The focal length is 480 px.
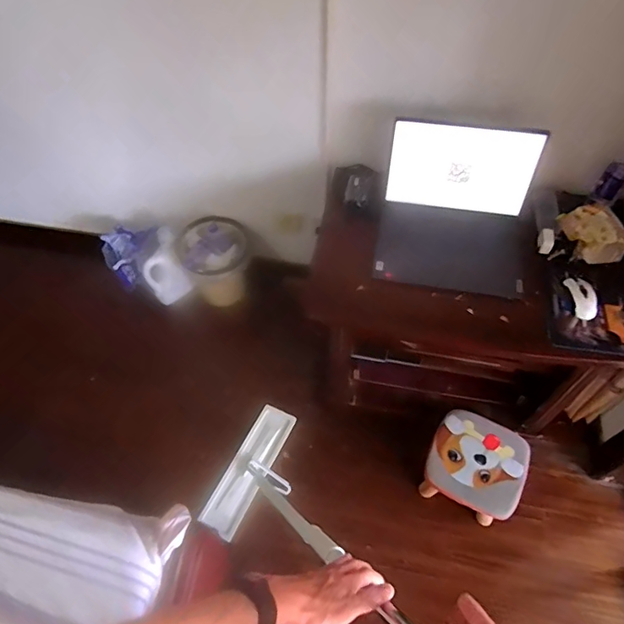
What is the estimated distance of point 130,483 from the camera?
5.328 ft

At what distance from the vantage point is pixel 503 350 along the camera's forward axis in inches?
45.47

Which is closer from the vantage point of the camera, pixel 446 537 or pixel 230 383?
pixel 446 537

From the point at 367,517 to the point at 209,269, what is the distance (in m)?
0.92

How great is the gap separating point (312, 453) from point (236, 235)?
0.74 meters

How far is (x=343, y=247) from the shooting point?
4.300 feet

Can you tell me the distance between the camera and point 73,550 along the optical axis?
100.9cm

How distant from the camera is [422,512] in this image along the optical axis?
52.18 inches

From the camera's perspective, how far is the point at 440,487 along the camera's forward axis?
1327 millimetres

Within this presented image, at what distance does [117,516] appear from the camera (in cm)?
111.5

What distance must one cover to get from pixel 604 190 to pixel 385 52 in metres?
0.63

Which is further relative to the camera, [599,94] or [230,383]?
[230,383]

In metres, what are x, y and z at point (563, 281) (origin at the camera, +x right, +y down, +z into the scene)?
(0.589, -0.070, 1.125)

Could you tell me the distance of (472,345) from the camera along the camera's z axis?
1201mm

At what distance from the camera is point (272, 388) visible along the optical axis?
1552mm

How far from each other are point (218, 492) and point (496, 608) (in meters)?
0.96

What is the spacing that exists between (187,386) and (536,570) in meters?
1.28

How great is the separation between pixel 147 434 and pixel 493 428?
1.15 metres

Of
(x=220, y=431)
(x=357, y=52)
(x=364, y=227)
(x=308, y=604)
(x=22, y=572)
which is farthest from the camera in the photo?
(x=220, y=431)

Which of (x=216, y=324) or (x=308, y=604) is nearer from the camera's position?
(x=308, y=604)

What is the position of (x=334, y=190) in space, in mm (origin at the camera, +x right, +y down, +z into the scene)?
(62, -336, 1329)

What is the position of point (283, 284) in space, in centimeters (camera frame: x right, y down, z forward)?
(-9.6, -9.3, 162.2)

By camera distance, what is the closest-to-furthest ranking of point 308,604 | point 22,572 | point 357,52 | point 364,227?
point 308,604, point 22,572, point 357,52, point 364,227
